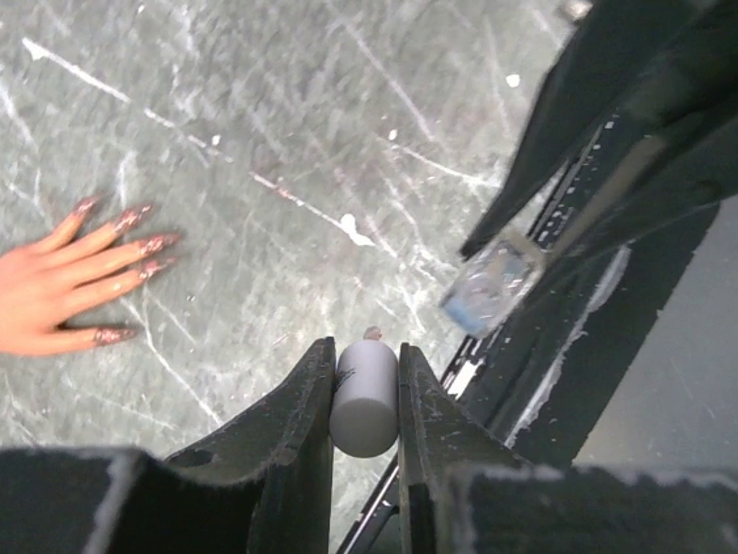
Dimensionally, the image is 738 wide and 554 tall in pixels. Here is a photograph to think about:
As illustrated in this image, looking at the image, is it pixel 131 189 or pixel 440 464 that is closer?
pixel 440 464

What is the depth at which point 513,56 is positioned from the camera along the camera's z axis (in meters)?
0.451

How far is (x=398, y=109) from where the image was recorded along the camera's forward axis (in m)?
0.456

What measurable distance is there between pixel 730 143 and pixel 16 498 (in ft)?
0.488

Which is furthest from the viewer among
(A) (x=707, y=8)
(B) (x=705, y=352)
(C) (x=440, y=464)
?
(B) (x=705, y=352)

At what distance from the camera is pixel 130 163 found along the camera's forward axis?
0.466 m

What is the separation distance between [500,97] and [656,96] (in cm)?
32.9

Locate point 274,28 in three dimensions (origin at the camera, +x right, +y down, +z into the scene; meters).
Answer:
(-0.076, -0.200, 0.460)

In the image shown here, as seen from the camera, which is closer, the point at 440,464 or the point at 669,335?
the point at 440,464

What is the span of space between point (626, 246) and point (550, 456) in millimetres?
180

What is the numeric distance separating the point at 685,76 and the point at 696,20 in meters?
0.018

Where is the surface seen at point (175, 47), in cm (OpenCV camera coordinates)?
(-15.5, -18.4, 46.4)

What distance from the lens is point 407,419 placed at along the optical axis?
92 millimetres

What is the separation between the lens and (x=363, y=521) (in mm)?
462

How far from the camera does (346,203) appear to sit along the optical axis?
459 mm

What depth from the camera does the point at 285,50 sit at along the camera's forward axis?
460 mm

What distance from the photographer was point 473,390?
1.497 ft

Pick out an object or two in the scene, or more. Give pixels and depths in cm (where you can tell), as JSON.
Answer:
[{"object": "pointed reddish-pink nails", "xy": [156, 244], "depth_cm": 44.9}, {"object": "small white cylindrical cap", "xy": [364, 401], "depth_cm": 11.7}, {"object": "small clear square bottle", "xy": [487, 287]}]
